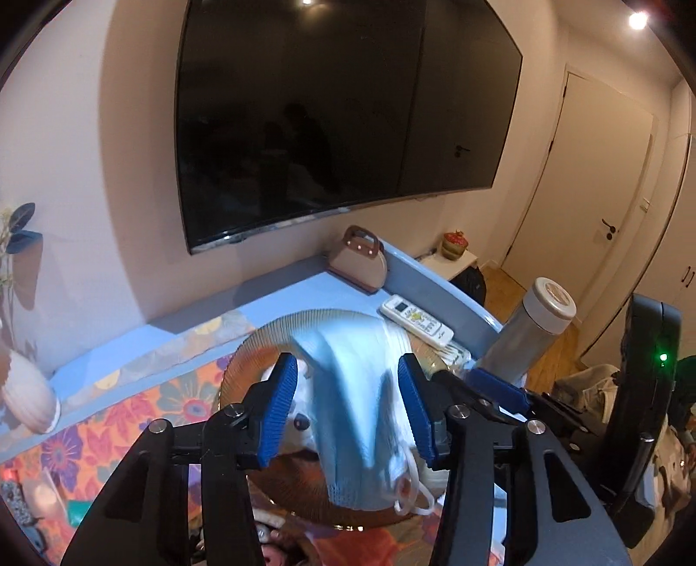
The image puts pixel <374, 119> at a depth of 31.7 cm.
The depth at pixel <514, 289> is 213.8 cm.
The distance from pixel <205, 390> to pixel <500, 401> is 32.0 cm.
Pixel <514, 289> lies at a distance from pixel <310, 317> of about 242.3 cm.
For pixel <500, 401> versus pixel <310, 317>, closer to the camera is pixel <500, 401>.
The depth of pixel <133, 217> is 25.6 cm.
